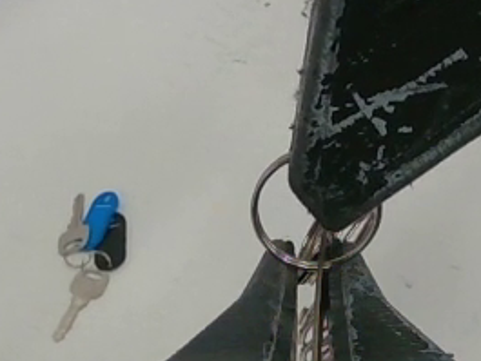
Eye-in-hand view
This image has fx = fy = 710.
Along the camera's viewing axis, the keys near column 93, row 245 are 19.6 inches out.
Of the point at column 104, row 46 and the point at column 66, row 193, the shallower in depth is the point at column 66, row 193.
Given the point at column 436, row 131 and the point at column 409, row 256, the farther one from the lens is the point at column 409, row 256.
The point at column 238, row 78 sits 22.7 inches from the camera.
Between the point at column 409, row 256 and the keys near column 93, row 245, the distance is 8.4 inches.
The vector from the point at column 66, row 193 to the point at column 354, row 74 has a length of 17.9 inches.
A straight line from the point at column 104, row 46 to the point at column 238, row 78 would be 5.5 inches long.
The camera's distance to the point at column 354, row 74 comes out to 4.3 inches.
